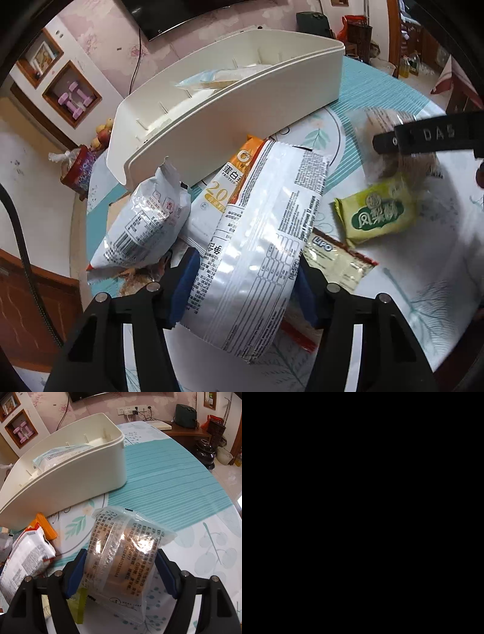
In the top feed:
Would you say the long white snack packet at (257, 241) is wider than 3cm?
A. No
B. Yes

B

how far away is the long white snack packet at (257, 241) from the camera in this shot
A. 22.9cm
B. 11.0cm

B

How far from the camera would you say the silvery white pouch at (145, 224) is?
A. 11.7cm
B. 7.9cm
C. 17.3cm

A

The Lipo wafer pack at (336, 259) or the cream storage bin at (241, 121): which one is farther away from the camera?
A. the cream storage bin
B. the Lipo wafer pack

A

